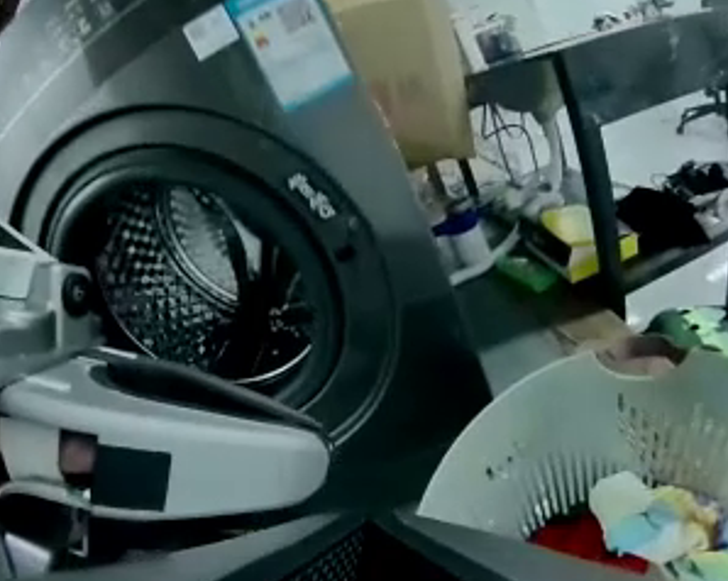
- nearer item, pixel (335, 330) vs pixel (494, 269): pixel (335, 330)
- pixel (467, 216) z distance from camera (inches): 41
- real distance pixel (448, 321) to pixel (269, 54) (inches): 12
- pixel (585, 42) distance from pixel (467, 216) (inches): 24
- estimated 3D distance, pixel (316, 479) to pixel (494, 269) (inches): 41
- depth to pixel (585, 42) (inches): 19
